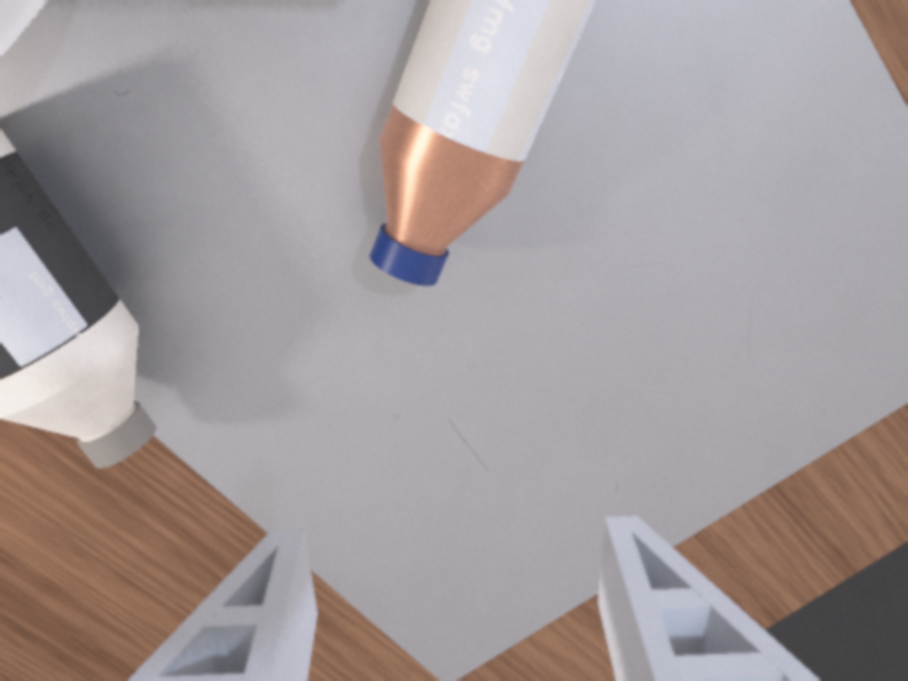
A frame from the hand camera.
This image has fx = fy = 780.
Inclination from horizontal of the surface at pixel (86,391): 48°
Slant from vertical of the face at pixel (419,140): 58°
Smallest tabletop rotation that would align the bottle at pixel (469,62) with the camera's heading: 26°
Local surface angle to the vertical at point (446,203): 63°
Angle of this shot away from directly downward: 25°
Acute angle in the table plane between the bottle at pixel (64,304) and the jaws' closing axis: 67°
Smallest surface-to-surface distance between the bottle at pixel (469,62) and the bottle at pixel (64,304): 10.4 centimeters
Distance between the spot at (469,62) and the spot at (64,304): 17.6 centimeters
